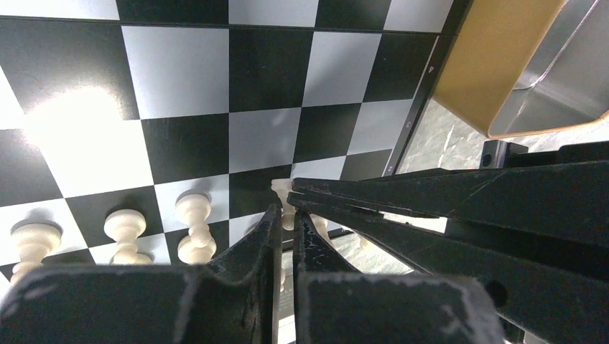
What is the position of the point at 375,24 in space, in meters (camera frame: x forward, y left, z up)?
(0.123, -0.029, 0.060)

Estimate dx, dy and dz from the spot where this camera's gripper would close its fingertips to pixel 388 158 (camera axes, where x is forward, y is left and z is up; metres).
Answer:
(0.035, -0.057, 0.027)

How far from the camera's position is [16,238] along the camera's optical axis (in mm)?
114

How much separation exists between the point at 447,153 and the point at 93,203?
22.8cm

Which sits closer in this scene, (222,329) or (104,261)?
(222,329)

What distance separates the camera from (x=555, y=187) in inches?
3.12

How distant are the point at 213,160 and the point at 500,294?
11.2 centimetres

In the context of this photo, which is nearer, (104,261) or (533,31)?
(533,31)

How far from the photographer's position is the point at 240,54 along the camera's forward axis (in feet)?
0.357

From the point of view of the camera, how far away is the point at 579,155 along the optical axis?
0.317 ft

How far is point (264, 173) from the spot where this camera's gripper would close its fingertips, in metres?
0.022

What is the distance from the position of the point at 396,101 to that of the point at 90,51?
127 mm

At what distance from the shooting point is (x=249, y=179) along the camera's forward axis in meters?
0.149

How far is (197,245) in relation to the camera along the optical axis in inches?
5.16

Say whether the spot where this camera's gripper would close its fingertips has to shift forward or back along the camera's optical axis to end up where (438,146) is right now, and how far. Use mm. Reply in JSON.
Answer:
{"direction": "forward", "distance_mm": 77}

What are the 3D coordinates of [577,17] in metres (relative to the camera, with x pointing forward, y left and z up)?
(0.189, -0.168, 0.096)

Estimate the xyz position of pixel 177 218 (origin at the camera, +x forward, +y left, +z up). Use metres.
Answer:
(0.147, 0.060, -0.021)

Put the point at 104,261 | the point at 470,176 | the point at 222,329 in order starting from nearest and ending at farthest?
the point at 222,329 < the point at 470,176 < the point at 104,261

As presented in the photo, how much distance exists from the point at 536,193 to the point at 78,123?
0.461 ft

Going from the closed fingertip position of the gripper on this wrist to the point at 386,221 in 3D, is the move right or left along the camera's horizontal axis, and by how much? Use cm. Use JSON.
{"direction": "right", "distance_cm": 3.5}

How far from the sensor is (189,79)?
108 millimetres

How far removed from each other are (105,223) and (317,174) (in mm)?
100

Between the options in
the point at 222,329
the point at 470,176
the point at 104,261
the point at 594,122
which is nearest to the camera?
the point at 222,329

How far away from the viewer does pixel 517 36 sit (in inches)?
4.86

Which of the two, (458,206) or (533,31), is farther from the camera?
(533,31)

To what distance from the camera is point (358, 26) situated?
0.120 meters

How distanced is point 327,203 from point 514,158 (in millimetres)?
88
